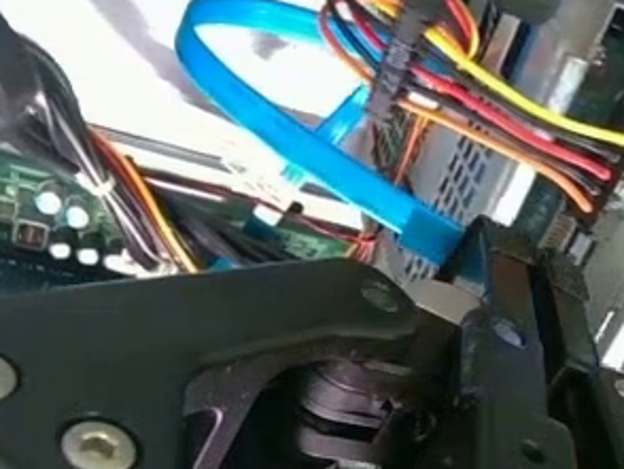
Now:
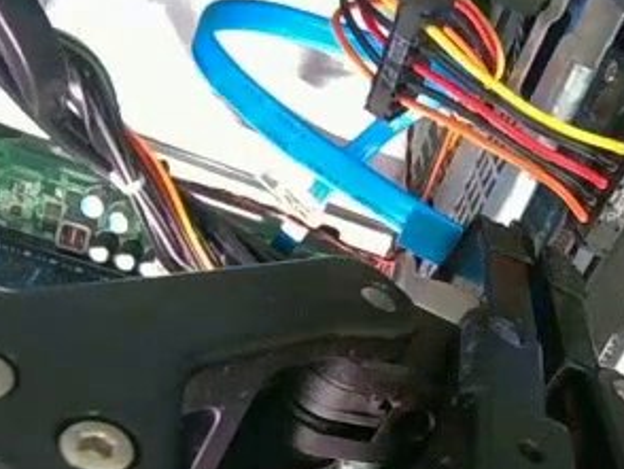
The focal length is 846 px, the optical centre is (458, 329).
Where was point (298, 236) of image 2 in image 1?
[272, 221]
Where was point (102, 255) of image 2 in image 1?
[64, 252]
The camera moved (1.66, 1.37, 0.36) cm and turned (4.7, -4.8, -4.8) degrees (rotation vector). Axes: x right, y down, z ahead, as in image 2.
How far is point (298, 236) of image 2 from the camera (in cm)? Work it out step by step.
In image 1: (272, 221)
Lens distortion: small
With the camera's turn undone = (272, 221) rotated by (-4.7, 4.8, 4.8) degrees = (353, 280)
Parallax in x = 353 - 298 = 55 px
Pixels from centre = 353 - 458 = -105 px
Depth = (focal length * move right - pixels from centre * move ahead) / parallax = (846 * 1.66 - (-105) * 0.36) / 55 = (1404.36 - (-37.8)) / 55 = 1442.16 / 55 = 26.2 cm
